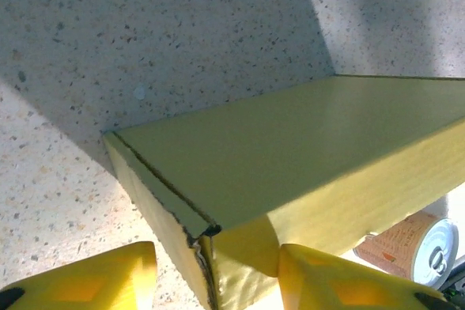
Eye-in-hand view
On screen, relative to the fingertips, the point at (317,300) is lower.
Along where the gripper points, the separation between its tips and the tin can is 13.4 centimetres.
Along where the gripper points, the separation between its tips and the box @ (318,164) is 2.6 centimetres.
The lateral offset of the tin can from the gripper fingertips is 17.7 centimetres to the right.
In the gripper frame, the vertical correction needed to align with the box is 1.9 centimetres up.
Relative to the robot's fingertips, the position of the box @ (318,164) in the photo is higher.
